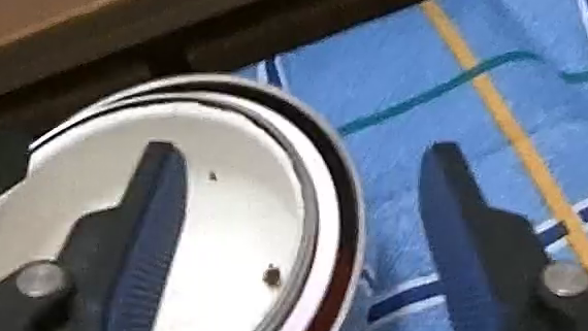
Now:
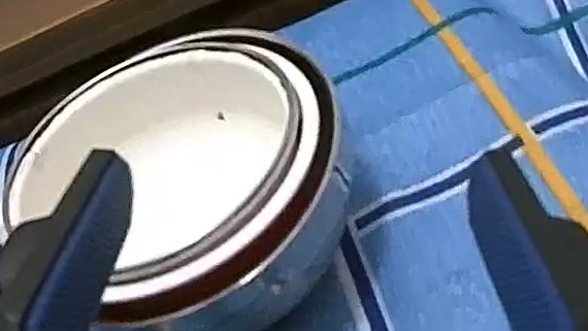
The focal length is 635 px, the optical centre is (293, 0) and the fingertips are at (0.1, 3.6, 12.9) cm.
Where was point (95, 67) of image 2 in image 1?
[74, 88]
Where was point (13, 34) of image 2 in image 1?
out of view
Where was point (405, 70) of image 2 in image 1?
[433, 123]
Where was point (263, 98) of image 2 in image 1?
[268, 171]
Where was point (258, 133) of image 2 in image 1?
[259, 202]
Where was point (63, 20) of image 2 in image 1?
[45, 25]
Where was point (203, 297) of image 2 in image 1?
out of view
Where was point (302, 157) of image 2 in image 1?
[323, 261]
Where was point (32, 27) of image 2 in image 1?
[10, 30]
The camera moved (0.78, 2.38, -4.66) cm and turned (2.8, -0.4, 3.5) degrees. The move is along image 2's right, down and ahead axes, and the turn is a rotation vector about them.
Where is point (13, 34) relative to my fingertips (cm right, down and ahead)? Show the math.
In image 1: out of view, so can't triangulate
Estimated depth ≈ 34.1 cm
Right of the camera ≈ -16.2 cm
Down from the camera ≈ 2.0 cm
From the fingertips = (right, down, depth) − fingertips = (-16.2, 2.0, 34.1) − (0.1, 3.6, 12.9) = (-16.3, -1.6, 21.2) cm
Is that point where the fingertips would close? no
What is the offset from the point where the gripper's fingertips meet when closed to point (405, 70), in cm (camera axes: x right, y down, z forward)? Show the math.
In image 1: (433, 123)
Lens distortion: small
With the camera's turn undone = (433, 123) rotated by (-2.8, 0.4, -3.5) degrees = (447, 147)
Disparity in y = 147 − 70 = 77 px
Pixels from centre = 147 − 0 = 147 px
Depth = (focal length × move down − pixels from centre × move ahead) / disparity = (635 × 2.38 − 147 × (-4.66)) / 77 = (1511.3 − (-685.02)) / 77 = 2196.32 / 77 = 28.5 cm
Right of the camera = (x − centre x) × depth / focal length = (405 − 293) × 28.5 / 635 = 5.0 cm
Down from the camera = (y − centre y) × depth / focal length = (70 − 0) × 28.5 / 635 = 3.1 cm
From the fingertips = (right, down, depth) − fingertips = (5.0, 3.1, 28.5) − (0.1, 3.6, 12.9) = (4.9, -0.5, 15.6) cm
Is that point where the fingertips would close? no
